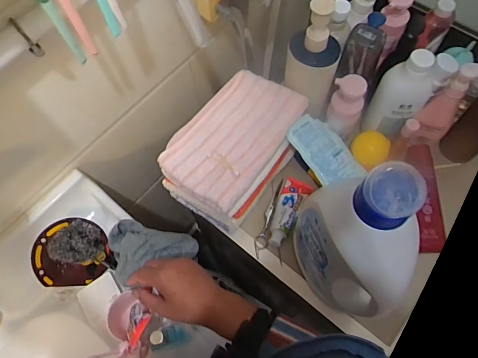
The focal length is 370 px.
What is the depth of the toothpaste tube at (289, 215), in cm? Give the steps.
Edge pixels: (304, 182), (269, 244)
True size ≈ 12.9 cm
Size in the image = √((304 − 269)² + (244 − 182)²) = 71 px
Depth = focal length × true size / size in the image = 370 × 12.9 / 71 = 67.2 cm
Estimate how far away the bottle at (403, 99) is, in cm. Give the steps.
Edge pixels: (428, 50), (379, 132)
True size ≈ 16.2 cm
Size in the image = √((428 − 379)² + (132 − 50)²) = 96 px
Depth = focal length × true size / size in the image = 370 × 16.2 / 96 = 62.4 cm
